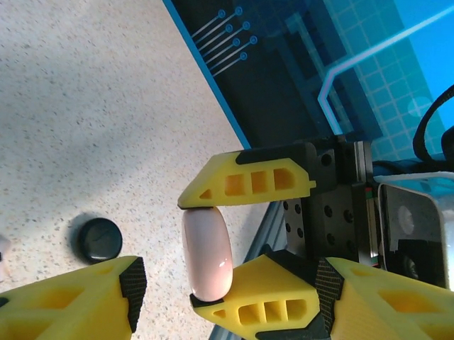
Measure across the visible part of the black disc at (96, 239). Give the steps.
Real size ≈ 4.3 cm
Edges: (78, 244), (121, 234)
Apparent size = sqrt((121 - 78)^2 + (244 - 234)^2) = 44 px
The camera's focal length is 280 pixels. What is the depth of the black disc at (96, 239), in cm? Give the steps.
Distance from the camera = focal length * real size / apparent size = 280 * 4.3 / 44 = 27.4 cm
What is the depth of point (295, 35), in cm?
61.6
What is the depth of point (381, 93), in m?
0.600
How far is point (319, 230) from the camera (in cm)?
16.6
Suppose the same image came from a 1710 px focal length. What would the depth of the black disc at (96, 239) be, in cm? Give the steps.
Distance from the camera = focal length * real size / apparent size = 1710 * 4.3 / 44 = 167.1 cm
